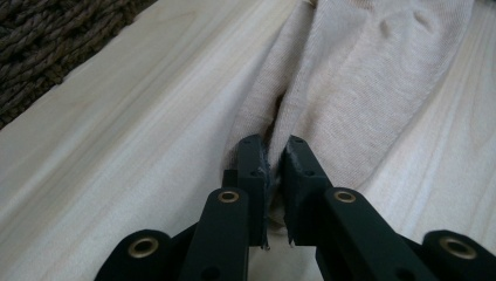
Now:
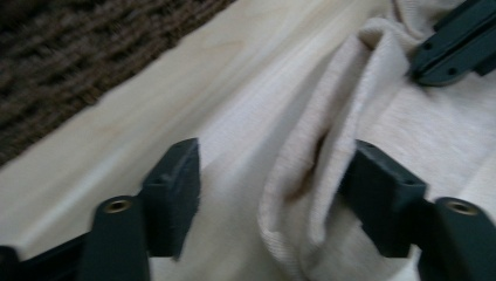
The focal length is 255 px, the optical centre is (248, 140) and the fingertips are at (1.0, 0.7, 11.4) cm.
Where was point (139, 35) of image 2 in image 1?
[92, 11]
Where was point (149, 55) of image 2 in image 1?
[106, 31]
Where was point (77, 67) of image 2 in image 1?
[36, 45]
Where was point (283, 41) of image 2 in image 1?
[235, 7]
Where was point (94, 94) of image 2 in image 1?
[57, 71]
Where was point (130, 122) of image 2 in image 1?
[96, 95]
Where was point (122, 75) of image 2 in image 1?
[83, 52]
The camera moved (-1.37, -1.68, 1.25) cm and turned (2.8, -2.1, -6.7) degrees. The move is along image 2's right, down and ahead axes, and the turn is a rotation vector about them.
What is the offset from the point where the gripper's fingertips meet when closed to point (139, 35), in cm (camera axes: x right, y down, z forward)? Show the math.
In image 1: (92, 11)
Lens distortion: small
With the camera's turn undone = (92, 11) rotated by (-2.8, 2.1, 6.7) degrees = (123, 13)
Shift in y = 13 - 35 = -22 px
Pixels from centre = 13 - 140 = -127 px
Depth = (focal length · move down - pixels from centre · move ahead) / shift = (255 · (-1.68) - (-127) · 1.25) / (-22) = (-428.4 - (-158.75)) / (-22) = -269.65 / (-22) = 12.3 cm
Right of the camera = (x - centre x) · depth / focal length = (139 - 248) · 12.3 / 255 = -5.3 cm
Down from the camera = (y - centre y) · depth / focal length = (35 - 140) · 12.3 / 255 = -5.1 cm
Offset = (right, down, depth) - fingertips = (-5.3, -5.1, 12.3) - (1.0, 0.7, 11.4) = (-6.3, -5.8, 0.9) cm
Would the fingertips close on that exact spot? no
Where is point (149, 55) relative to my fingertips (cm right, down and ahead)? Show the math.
In image 1: (106, 31)
Lens distortion: small
With the camera's turn undone = (106, 31) rotated by (-2.8, 2.1, 6.7) degrees = (133, 33)
Shift in y = 33 - 55 = -22 px
Pixels from centre = 33 - 140 = -107 px
Depth = (focal length · move down - pixels from centre · move ahead) / shift = (255 · (-1.68) - (-107) · 1.25) / (-22) = (-428.4 - (-133.75)) / (-22) = -294.65 / (-22) = 13.4 cm
Right of the camera = (x - centre x) · depth / focal length = (149 - 248) · 13.4 / 255 = -5.2 cm
Down from the camera = (y - centre y) · depth / focal length = (55 - 140) · 13.4 / 255 = -4.5 cm
Offset = (right, down, depth) - fingertips = (-5.2, -4.5, 13.4) - (1.0, 0.7, 11.4) = (-6.2, -5.2, 2.0) cm
Would the fingertips close on that exact spot? no
